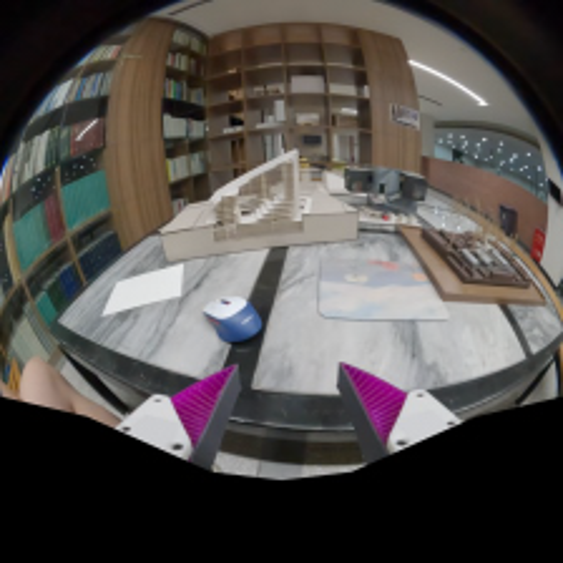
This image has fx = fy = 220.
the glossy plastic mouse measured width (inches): 2.6
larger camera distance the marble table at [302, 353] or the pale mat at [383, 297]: pale mat
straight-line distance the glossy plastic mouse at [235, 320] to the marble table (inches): 4.2
